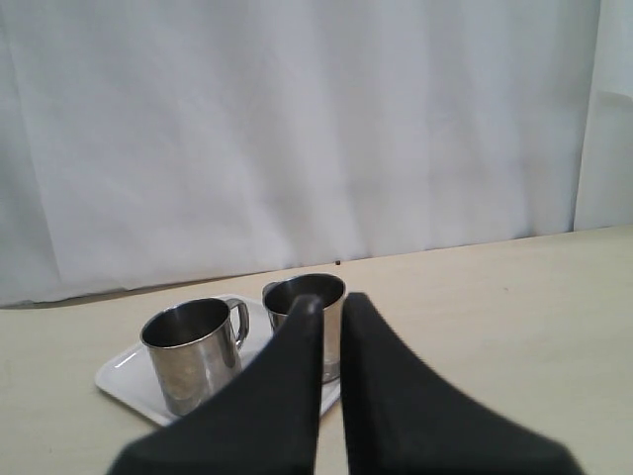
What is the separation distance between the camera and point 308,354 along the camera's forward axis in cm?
8.6

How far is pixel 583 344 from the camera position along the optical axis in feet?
1.57

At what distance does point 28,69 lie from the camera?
0.63 metres

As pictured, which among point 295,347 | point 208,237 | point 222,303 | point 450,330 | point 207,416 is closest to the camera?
point 207,416

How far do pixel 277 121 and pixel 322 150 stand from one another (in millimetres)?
74

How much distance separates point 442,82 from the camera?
0.64m

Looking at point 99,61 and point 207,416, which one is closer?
point 207,416

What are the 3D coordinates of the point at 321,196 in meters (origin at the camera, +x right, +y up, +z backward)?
(0.009, 0.031, -0.695)

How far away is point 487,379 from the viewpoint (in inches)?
17.73

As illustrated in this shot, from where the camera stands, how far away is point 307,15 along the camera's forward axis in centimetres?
61.0

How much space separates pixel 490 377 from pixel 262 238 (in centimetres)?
37.3

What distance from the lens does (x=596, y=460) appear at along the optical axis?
13.98 inches

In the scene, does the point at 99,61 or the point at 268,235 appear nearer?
the point at 99,61

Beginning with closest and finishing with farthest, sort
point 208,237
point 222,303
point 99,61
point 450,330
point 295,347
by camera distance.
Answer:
point 295,347
point 222,303
point 450,330
point 99,61
point 208,237

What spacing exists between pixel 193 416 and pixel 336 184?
630 mm

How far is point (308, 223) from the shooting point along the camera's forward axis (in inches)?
27.91

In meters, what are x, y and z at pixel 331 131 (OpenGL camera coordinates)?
(0.022, 0.118, -0.662)

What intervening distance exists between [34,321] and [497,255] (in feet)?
2.14

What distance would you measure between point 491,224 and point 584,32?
0.898 ft

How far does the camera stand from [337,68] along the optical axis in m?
0.63

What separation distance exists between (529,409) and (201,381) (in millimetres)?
279

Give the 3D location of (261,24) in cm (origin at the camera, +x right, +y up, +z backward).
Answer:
(-6.8, 24.3, -61.3)

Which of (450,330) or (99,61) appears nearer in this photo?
(450,330)
